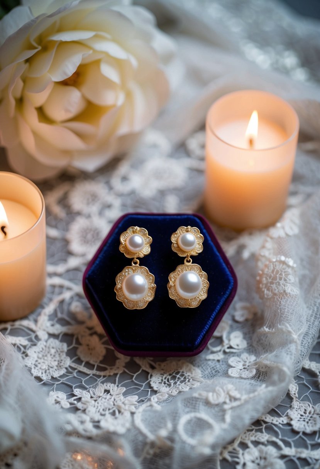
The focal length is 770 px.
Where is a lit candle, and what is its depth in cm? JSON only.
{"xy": [248, 158], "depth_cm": 34.5}
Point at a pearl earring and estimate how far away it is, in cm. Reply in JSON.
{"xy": [135, 274], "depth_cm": 31.8}
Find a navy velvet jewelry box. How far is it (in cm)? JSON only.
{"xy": [161, 310], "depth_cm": 32.1}
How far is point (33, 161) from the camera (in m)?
0.38
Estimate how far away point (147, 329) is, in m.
0.32
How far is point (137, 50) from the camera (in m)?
0.37
